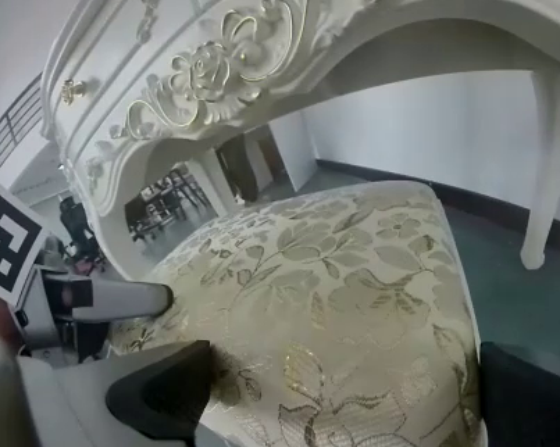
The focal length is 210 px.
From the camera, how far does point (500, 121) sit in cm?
41.3

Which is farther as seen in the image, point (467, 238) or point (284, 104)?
point (467, 238)

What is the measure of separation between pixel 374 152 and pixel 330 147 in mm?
618

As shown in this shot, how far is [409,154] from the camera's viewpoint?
36.64 inches

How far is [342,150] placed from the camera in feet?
5.21

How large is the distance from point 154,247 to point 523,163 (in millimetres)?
3082

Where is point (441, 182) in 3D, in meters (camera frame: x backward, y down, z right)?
(-0.786, -0.212, 0.732)

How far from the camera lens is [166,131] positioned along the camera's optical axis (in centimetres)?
19.3

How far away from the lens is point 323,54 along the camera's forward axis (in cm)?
10.8

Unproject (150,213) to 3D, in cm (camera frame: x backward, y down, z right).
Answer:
(-325.5, -18.2, -201.6)

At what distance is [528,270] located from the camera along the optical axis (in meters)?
0.34

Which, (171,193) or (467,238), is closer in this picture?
(467,238)

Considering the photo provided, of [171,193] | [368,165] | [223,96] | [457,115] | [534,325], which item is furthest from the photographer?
[171,193]

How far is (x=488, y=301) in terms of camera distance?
36.4cm

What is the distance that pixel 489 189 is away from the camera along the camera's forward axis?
21.47 inches

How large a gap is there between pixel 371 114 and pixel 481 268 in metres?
1.01

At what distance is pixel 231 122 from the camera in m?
0.16

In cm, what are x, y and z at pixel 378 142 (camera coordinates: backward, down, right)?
(-112.9, -50.3, 56.2)

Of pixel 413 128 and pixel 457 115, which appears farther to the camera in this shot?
pixel 413 128

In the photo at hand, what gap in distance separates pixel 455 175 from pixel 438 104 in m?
0.32

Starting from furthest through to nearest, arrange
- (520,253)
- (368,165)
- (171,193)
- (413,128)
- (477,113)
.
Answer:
(171,193) → (368,165) → (413,128) → (477,113) → (520,253)

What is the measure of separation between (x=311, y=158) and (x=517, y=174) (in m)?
1.80

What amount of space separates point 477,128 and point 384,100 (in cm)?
53.9
